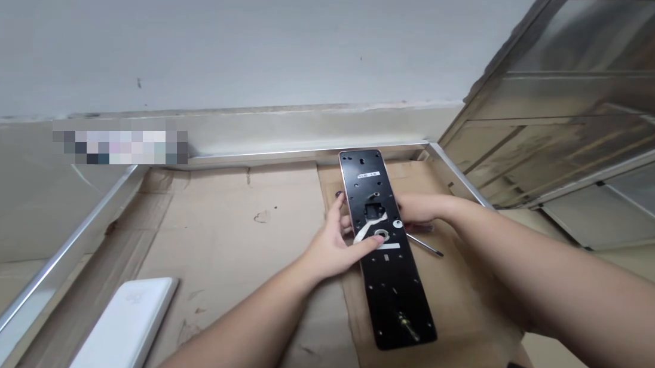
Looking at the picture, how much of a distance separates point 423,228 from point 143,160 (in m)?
0.560

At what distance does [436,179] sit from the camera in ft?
1.428

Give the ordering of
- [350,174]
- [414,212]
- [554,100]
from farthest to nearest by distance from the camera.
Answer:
[554,100]
[350,174]
[414,212]

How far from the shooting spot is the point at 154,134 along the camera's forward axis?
1.207 feet

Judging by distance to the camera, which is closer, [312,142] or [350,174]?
[350,174]

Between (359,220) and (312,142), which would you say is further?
(312,142)

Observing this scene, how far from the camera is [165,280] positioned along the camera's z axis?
0.305 metres

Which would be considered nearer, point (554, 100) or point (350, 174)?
point (350, 174)

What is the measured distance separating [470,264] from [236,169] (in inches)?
21.18

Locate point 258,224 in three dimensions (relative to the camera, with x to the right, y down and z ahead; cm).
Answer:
(-13.5, 10.4, 38.5)

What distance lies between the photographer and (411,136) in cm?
42.3

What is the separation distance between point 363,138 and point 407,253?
0.302m

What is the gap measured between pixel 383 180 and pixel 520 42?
34.4 centimetres

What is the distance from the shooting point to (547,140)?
0.517 meters

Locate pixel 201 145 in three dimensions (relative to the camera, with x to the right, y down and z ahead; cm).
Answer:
(-25.3, -10.3, 38.9)

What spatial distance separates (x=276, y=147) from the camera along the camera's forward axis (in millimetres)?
391

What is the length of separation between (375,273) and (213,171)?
43.6 centimetres

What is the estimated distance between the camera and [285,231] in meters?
0.374

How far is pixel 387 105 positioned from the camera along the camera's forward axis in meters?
0.330

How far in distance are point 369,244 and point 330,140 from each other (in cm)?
27.1

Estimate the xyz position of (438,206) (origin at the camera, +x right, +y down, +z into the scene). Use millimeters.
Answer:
(160, 42, 265)

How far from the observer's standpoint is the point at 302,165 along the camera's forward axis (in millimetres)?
461

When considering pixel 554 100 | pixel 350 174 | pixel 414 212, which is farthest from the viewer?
pixel 554 100
